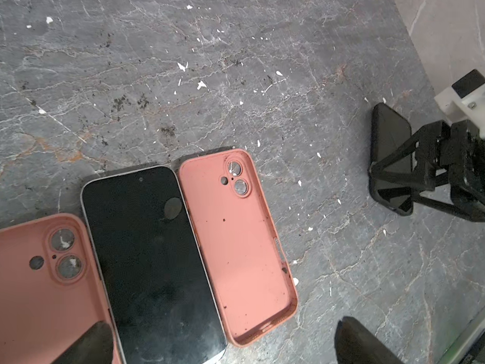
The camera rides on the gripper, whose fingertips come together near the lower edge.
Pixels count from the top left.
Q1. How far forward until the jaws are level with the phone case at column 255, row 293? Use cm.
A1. 10.4

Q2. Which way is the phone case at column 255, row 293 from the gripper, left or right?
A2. right

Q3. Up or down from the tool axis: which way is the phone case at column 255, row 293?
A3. down

